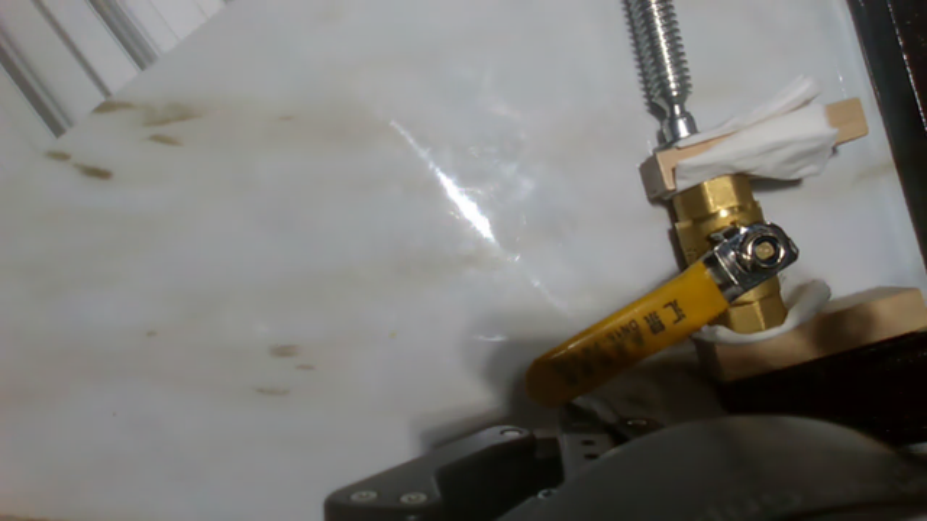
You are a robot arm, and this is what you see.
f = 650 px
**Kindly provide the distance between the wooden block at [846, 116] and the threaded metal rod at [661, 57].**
6.9 cm.

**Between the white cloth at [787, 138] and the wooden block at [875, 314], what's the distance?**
7.1 cm.

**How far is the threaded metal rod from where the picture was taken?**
24.6 cm.

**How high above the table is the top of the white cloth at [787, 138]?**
3.4 cm.

